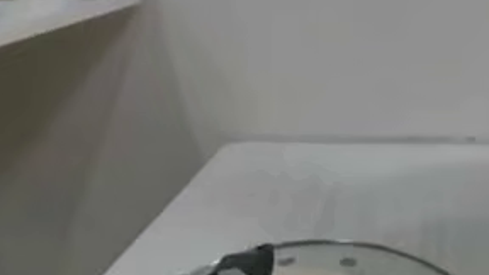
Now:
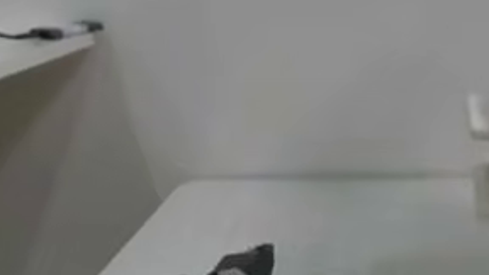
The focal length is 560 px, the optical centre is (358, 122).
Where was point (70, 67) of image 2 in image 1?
[119, 23]
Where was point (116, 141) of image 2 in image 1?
[162, 100]
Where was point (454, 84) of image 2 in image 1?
out of view
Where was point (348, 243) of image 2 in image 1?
[396, 202]
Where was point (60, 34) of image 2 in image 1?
out of view
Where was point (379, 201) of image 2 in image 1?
[426, 162]
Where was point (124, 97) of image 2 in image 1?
[170, 55]
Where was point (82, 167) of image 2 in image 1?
[129, 125]
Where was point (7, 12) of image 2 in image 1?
out of view
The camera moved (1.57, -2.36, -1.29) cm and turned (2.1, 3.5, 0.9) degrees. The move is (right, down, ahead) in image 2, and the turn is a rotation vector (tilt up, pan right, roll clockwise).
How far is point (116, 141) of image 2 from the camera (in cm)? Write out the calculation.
Match in image 1: (162, 100)
Lens distortion: small
Without the rotation = (162, 100) rotated by (-2.1, -3.5, -0.9) degrees = (123, 124)
Shift in y = 124 − 141 = -17 px
Pixels from centre = 124 − 122 = 2 px
Depth = (focal length × move down − pixels from centre × move ahead) ÷ shift = (560 × (-2.36) − 2 × (-1.29)) ÷ (-17) = (-1321.6 − (-2.58)) ÷ (-17) = -1319.02 ÷ (-17) = 77.6 cm
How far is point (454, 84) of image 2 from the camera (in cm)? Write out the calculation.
Match in image 1: out of view, so can't triangulate
Estimated depth ≈ 70.5 cm
